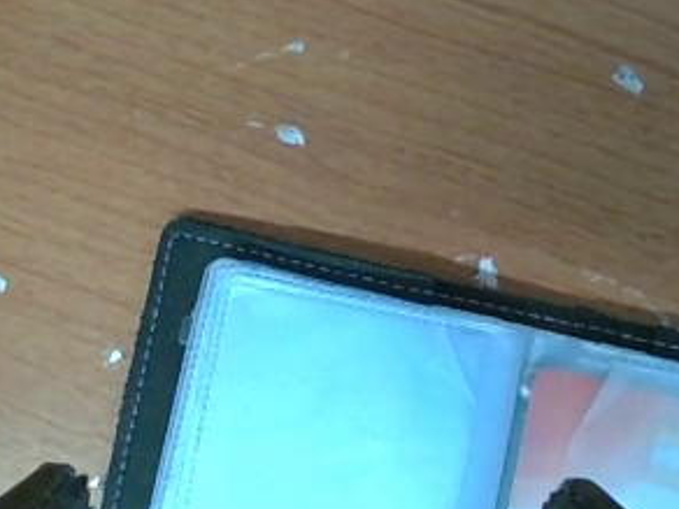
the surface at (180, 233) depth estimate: 18.9 cm
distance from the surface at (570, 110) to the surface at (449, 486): 7.6 cm
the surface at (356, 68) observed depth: 18.6 cm
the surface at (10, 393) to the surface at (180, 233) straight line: 5.3 cm
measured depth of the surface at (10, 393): 19.8 cm
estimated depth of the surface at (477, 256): 18.4 cm
